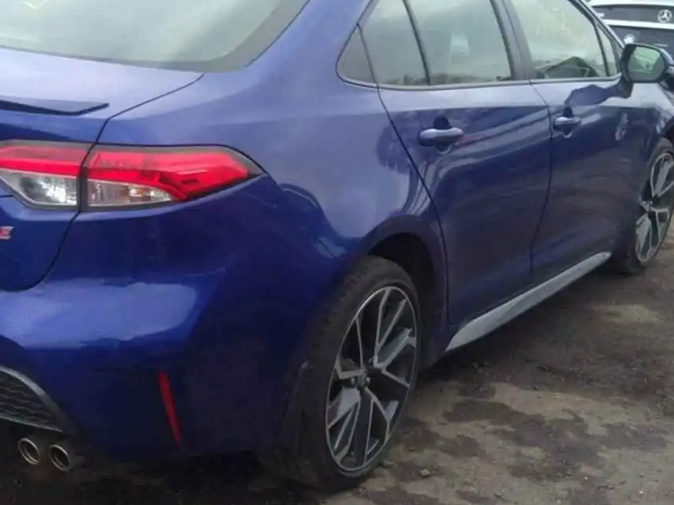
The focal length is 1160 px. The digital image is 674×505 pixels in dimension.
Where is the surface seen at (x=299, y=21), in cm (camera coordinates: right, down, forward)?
(-11, -65, 326)

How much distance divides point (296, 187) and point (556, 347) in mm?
2248

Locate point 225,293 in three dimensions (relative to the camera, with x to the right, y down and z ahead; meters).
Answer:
(-0.27, 0.10, 2.81)

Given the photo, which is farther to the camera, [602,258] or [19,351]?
[602,258]

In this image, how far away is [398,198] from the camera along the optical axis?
3.36 m

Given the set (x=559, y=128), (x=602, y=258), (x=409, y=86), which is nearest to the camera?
(x=409, y=86)

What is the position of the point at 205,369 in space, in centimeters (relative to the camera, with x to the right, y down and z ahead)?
(-32, 29, 283)

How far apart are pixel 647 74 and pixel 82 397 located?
3.41m

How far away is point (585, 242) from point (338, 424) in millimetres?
1911

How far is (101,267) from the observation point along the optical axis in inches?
105

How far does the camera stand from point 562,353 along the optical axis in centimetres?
486

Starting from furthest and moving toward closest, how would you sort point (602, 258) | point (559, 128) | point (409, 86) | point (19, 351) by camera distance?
point (602, 258)
point (559, 128)
point (409, 86)
point (19, 351)

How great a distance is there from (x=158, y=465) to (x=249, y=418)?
0.65m

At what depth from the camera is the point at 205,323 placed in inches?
109

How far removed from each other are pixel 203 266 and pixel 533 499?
56.3 inches

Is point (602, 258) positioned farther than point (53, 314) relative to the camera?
Yes

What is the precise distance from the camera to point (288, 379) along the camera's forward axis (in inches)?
122

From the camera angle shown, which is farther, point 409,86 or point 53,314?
point 409,86

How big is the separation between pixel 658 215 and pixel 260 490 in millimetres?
3265

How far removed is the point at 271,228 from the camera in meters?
2.90

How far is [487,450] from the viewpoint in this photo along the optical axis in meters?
3.90

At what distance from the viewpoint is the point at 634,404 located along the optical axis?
14.4ft

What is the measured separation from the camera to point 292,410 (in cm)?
315
